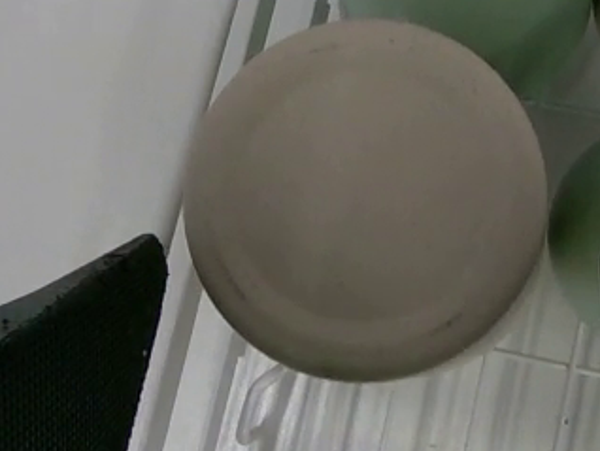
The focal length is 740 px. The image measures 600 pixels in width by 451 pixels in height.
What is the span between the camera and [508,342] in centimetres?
27.8

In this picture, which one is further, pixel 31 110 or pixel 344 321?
pixel 31 110

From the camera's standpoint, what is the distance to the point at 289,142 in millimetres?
130

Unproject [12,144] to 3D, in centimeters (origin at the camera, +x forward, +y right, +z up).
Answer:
(32.7, -12.2, 3.5)

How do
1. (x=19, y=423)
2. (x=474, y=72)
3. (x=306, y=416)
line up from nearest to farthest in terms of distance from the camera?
(x=19, y=423)
(x=474, y=72)
(x=306, y=416)

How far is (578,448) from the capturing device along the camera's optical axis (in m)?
0.27

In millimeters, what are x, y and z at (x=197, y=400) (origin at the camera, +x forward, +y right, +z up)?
(301, -39, -68)

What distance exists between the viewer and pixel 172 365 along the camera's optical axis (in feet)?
1.00

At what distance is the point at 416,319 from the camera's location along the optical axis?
123mm

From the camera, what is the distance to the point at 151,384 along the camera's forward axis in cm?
30.6

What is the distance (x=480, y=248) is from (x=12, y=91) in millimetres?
265

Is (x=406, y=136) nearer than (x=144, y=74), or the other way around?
(x=406, y=136)

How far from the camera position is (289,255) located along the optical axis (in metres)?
0.13

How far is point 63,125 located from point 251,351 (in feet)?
0.41

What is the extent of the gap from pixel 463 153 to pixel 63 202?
0.23 metres

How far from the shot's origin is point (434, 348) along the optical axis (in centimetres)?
12.3

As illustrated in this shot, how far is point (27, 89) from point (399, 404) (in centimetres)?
20.4

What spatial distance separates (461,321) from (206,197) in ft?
0.16

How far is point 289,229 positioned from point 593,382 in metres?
0.19

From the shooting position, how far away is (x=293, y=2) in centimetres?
30.6

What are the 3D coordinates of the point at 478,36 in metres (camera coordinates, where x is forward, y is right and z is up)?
(0.182, 0.045, 0.048)

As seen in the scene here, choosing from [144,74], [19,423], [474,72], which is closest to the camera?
[19,423]
